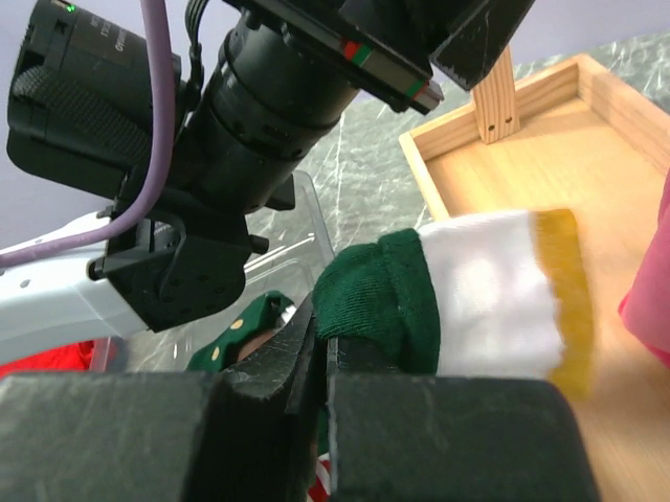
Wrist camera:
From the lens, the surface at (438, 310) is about 10cm away.
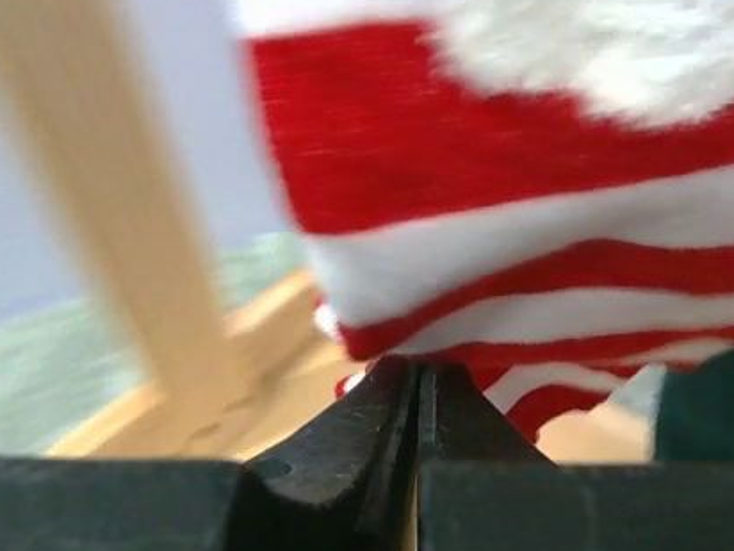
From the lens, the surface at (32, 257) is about 47cm away.
